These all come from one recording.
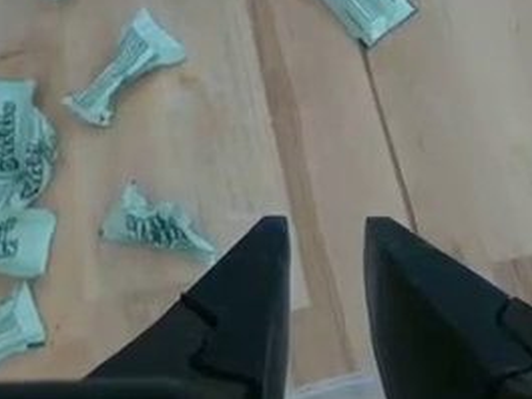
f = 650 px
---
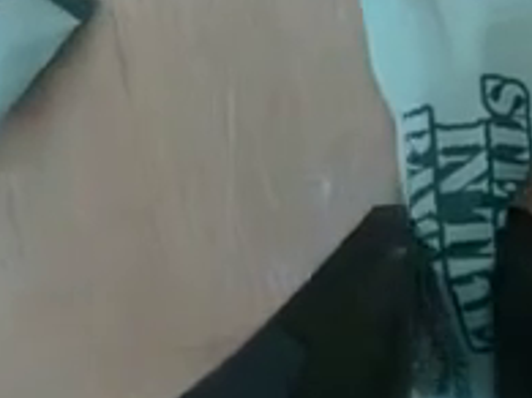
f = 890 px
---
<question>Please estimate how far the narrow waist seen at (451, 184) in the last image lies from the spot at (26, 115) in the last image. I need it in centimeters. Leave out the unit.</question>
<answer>5.2</answer>
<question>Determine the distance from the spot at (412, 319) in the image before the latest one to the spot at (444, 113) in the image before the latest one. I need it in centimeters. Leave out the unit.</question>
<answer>19.2</answer>
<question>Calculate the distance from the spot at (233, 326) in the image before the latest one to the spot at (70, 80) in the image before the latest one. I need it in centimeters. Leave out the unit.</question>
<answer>24.8</answer>
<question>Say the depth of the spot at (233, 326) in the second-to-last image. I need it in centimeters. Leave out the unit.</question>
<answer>7.0</answer>
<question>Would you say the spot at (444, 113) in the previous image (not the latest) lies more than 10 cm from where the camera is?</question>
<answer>Yep.</answer>
